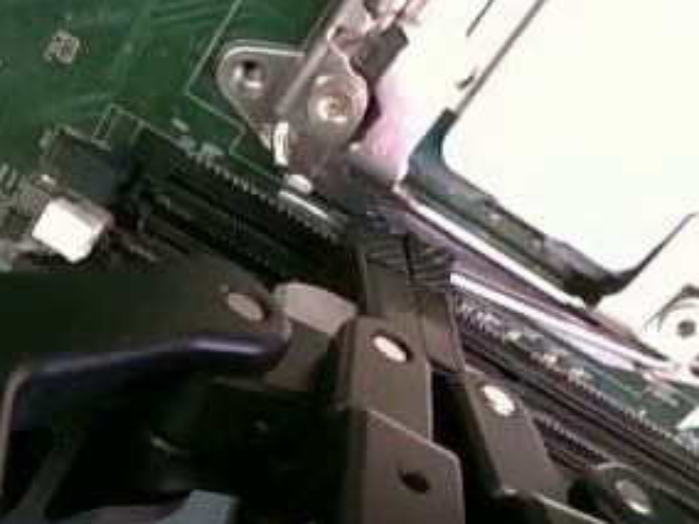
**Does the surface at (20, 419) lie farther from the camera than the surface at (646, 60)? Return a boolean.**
false

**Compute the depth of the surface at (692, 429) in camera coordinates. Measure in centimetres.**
18.1 cm

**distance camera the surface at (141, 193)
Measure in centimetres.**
14.4 cm

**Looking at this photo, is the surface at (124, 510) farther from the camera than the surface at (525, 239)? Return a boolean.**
false

